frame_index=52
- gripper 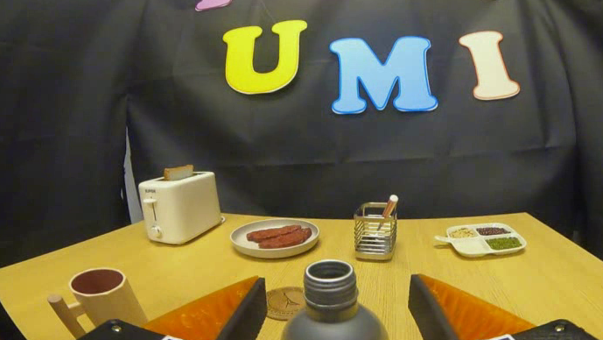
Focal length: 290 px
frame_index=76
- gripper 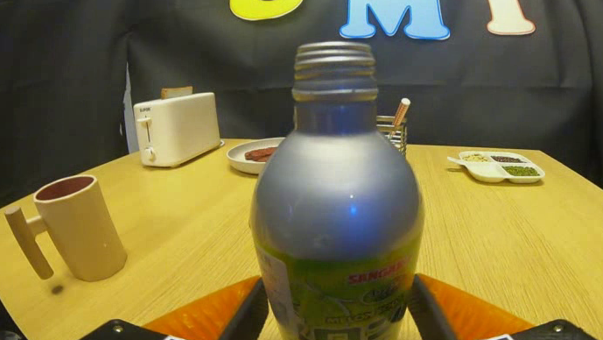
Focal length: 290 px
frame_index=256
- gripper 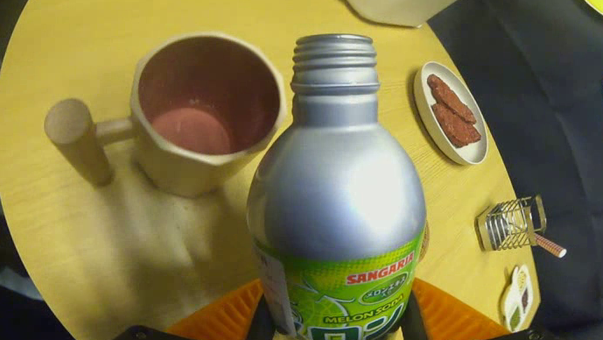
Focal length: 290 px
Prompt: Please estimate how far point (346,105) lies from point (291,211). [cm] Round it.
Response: 4

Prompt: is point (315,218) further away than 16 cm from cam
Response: no

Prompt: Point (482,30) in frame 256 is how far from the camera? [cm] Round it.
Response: 55

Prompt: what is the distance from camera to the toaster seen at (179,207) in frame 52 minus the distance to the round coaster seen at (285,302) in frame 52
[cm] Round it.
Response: 27

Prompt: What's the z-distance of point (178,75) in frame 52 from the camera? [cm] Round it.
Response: 105

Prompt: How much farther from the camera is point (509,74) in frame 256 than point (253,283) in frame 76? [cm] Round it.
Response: 40

